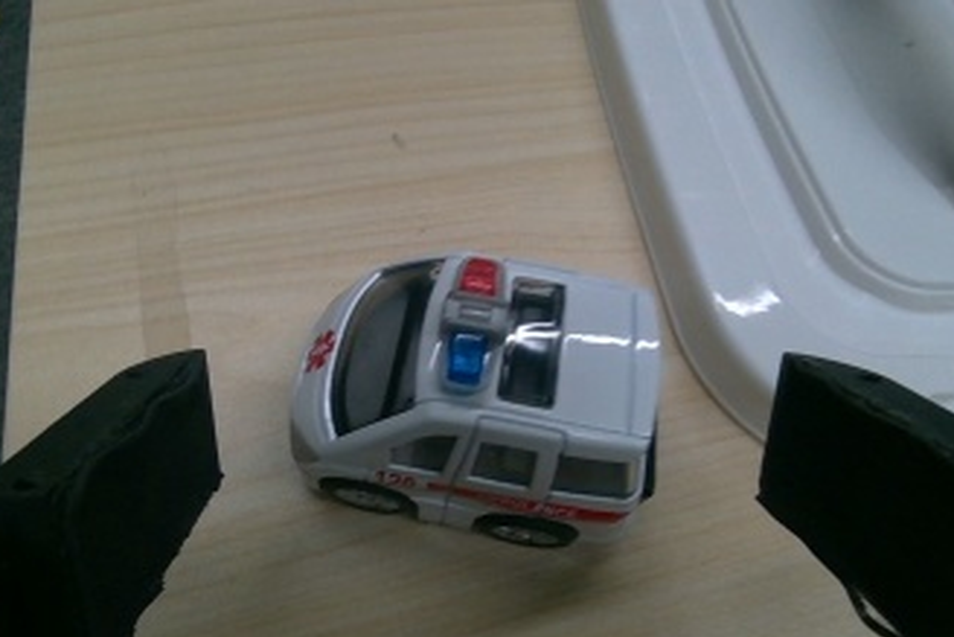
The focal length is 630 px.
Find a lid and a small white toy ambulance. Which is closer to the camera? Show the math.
Lid: at (836, 175), depth: about 15.0 cm
Small white toy ambulance: at (478, 399), depth: about 8.9 cm
Comparison: 8.9 < 15.0
Answer: small white toy ambulance
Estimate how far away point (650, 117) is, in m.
0.16
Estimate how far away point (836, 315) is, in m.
0.14
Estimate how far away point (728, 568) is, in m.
0.12
